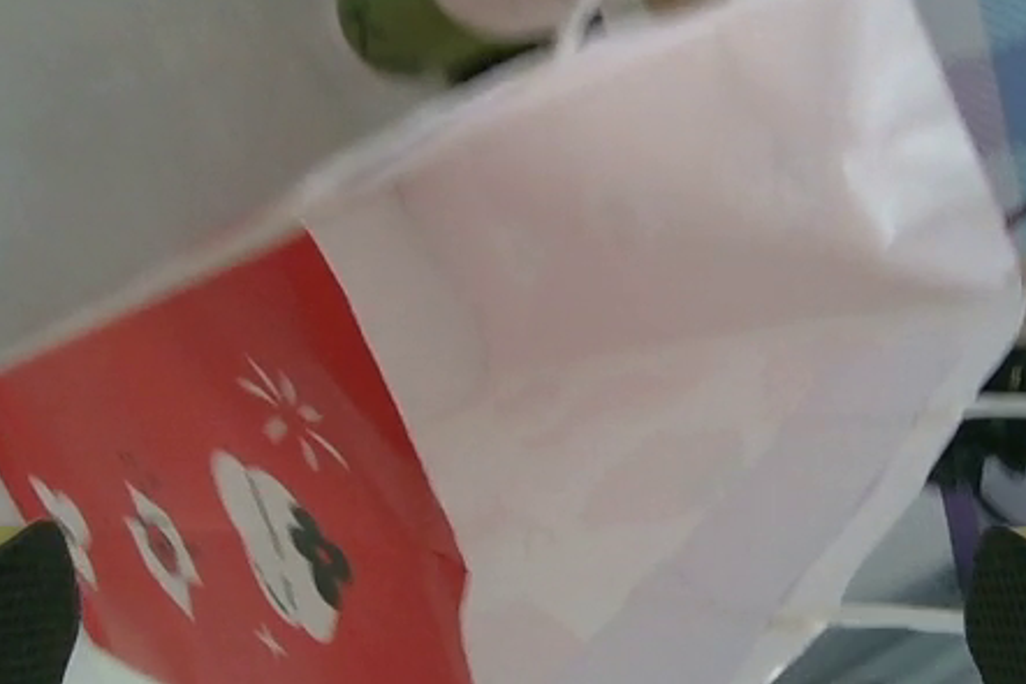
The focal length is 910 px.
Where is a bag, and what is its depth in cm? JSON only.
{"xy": [330, 474], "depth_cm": 14.9}
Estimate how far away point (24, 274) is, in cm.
33.8
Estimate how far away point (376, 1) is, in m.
0.401
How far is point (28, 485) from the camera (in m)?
0.297
